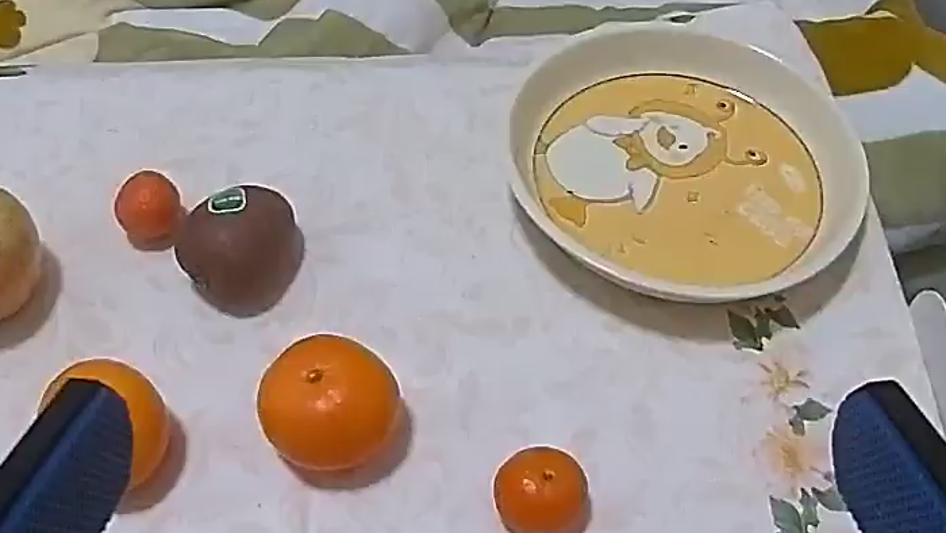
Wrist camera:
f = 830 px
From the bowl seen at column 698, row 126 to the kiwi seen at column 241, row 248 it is 26.6 cm.
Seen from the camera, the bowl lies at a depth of 47.5 cm.
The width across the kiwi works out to 6.0 cm.
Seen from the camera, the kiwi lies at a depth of 37.4 cm.
